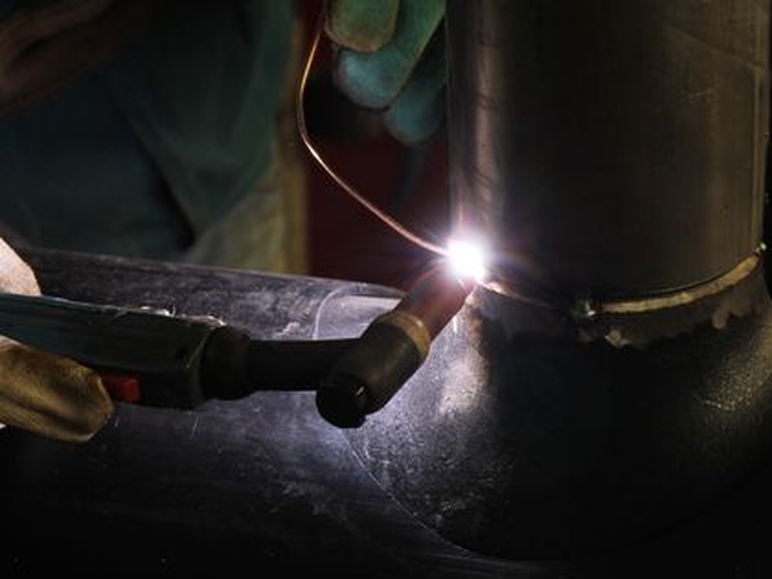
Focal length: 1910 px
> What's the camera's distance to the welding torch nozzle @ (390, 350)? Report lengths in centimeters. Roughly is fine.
75 cm
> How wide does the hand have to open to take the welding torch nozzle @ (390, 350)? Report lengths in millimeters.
25 mm
